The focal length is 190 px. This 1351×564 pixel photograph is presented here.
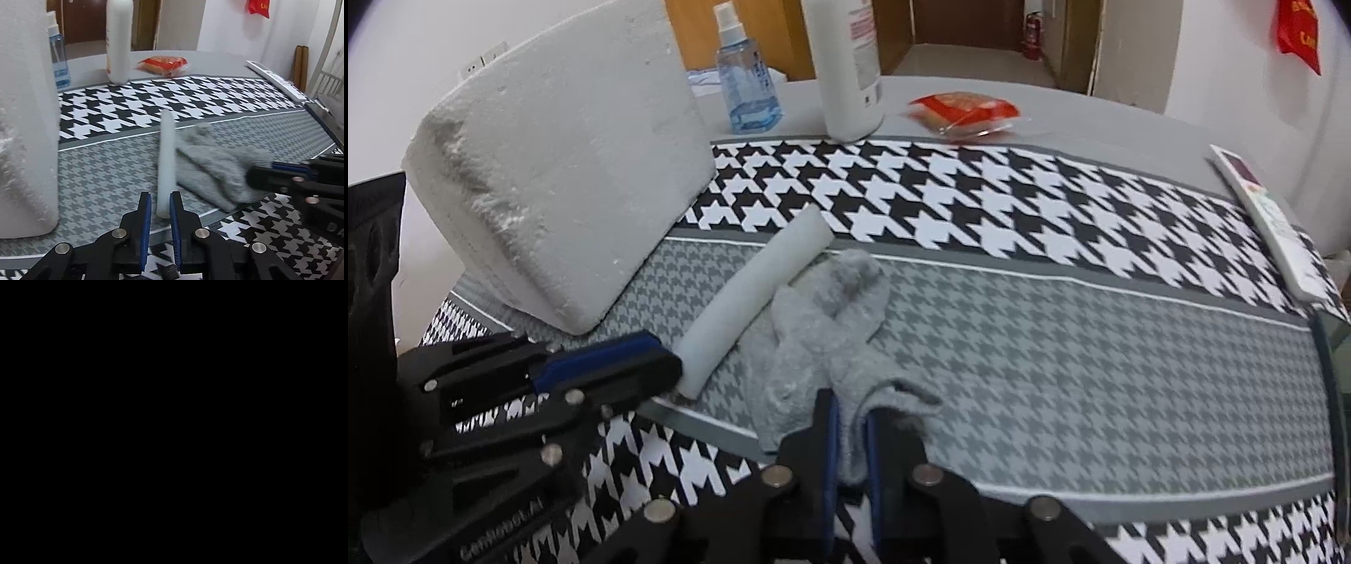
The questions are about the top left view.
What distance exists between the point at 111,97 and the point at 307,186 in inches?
9.78

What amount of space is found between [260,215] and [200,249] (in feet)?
0.344

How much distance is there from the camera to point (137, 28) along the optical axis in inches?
92.78

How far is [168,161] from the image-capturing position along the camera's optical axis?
0.521 ft

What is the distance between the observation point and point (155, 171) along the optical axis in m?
0.167

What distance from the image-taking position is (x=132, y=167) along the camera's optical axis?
16.7 centimetres

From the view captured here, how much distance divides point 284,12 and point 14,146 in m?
2.075

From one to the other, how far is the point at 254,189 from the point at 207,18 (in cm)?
134.3

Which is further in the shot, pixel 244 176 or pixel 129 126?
pixel 129 126

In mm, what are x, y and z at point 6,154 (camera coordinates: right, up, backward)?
(-71, -5, -56)

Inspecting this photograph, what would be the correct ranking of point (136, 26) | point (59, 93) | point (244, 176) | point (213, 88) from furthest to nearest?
point (136, 26)
point (213, 88)
point (59, 93)
point (244, 176)

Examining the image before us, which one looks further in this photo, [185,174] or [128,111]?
[128,111]

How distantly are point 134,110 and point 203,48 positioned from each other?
126.9 centimetres

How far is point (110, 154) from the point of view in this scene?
17.4 cm

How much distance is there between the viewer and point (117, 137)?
192mm

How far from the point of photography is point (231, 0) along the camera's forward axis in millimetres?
1045

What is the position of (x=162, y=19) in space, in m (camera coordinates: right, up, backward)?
(-0.075, 1.257, -1.652)

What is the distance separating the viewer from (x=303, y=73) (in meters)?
1.761

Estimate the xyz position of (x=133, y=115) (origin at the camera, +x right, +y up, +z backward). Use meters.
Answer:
(-0.047, 0.031, -0.224)

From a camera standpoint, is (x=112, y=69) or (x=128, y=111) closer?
(x=128, y=111)

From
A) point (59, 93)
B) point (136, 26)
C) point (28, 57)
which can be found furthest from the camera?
point (136, 26)

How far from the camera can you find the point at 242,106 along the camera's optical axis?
282mm

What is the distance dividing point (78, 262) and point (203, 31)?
4.685ft
